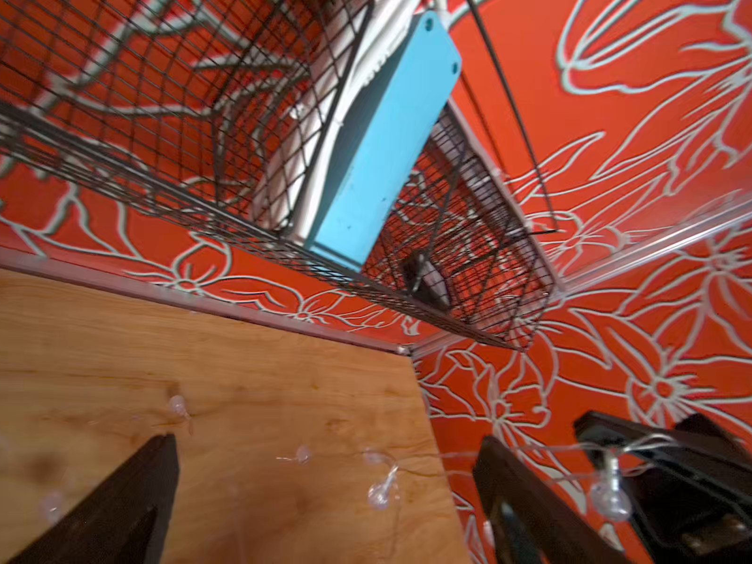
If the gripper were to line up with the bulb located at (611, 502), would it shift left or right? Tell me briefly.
Right, as far as I can tell.
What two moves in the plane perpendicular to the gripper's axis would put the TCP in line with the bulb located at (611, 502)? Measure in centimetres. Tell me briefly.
Move 15.4 cm to the right and 9.5 cm down.
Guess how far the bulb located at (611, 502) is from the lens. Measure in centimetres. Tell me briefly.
I'd estimate 17.3 cm.
